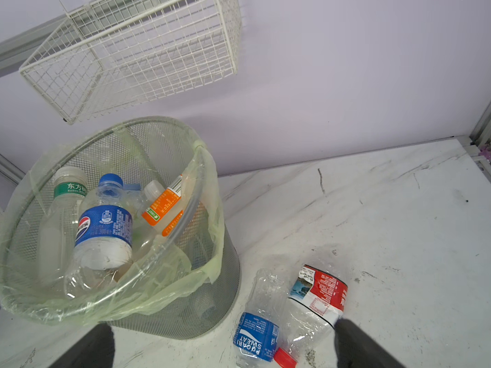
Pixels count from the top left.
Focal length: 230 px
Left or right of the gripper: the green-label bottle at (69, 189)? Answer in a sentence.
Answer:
Measured against the claw, the green-label bottle at (69, 189) lies left.
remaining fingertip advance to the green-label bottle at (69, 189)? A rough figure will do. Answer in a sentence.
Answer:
The axial distance from the jaws to the green-label bottle at (69, 189) is 9 inches.
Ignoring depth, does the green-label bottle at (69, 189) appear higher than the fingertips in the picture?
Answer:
Yes.
